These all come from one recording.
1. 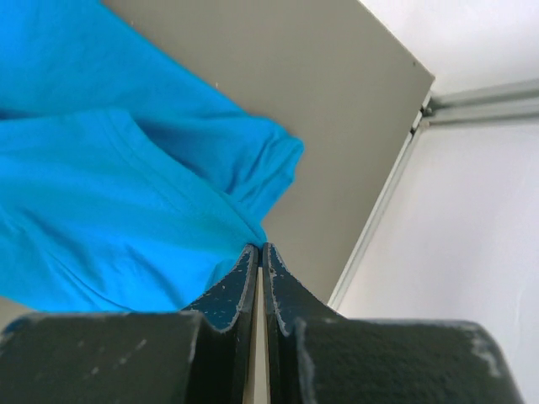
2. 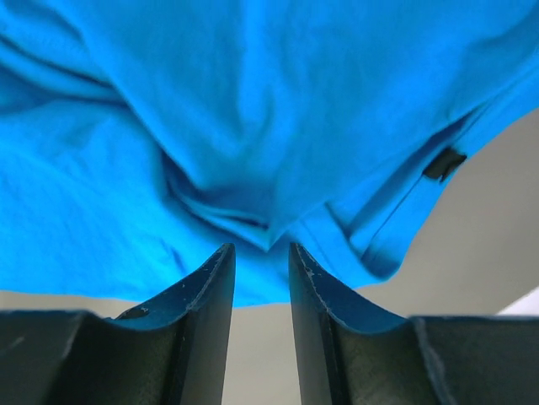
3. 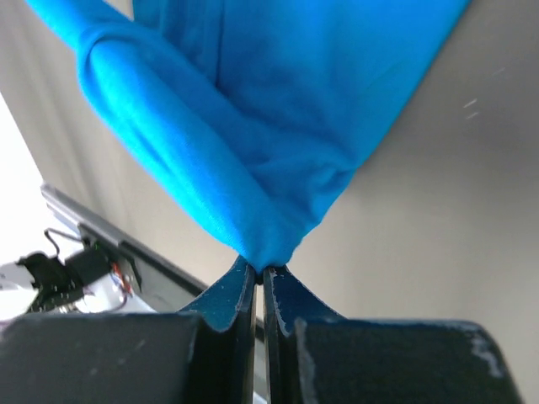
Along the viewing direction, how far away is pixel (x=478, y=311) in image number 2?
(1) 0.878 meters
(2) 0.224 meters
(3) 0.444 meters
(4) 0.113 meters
(2) 0.224 meters
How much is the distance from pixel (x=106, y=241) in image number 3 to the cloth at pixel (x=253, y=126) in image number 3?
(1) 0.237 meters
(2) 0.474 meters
(2) 0.474 meters
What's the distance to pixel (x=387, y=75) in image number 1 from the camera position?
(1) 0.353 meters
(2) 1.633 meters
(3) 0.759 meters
(1) 0.353 meters
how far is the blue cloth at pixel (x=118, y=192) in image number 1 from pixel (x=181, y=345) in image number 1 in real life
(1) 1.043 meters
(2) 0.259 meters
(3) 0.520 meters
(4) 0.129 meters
(2) 0.259 meters
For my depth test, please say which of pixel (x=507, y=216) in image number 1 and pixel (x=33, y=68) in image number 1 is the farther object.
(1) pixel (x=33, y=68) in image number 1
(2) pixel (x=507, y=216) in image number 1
(2) pixel (x=507, y=216) in image number 1
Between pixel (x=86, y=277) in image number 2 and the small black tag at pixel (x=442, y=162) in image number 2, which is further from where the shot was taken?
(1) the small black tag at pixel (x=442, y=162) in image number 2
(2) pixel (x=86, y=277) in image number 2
(2) pixel (x=86, y=277) in image number 2
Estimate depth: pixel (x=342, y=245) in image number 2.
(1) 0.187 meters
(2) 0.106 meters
(1) 0.187 meters
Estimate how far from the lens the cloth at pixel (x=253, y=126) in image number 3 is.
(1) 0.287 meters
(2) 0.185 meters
(2) 0.185 meters
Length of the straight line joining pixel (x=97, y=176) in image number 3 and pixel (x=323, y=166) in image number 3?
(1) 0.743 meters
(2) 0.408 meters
(2) 0.408 meters
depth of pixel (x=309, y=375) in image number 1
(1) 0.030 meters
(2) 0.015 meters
(1) 0.030 meters
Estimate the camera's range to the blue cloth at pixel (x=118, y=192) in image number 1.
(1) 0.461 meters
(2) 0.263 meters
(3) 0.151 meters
(2) 0.263 meters
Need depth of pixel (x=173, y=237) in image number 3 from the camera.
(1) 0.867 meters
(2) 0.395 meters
(2) 0.395 meters
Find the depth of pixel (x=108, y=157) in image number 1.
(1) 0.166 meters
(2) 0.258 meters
(2) 0.258 meters
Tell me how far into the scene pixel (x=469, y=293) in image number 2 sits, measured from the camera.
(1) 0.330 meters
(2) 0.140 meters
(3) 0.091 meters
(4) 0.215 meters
(4) 0.215 meters
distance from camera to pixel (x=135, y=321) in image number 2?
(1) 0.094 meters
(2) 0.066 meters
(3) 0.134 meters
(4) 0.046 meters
(2) 0.066 meters
